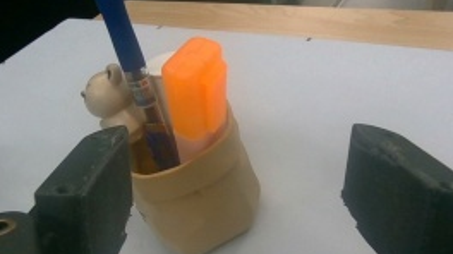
<question>longest dimension the orange highlighter
[m] Just the number.</question>
<answer>0.047</answer>
<question>Range to the tan sack-shaped pen holder in m? Just the number.</question>
<answer>0.181</answer>
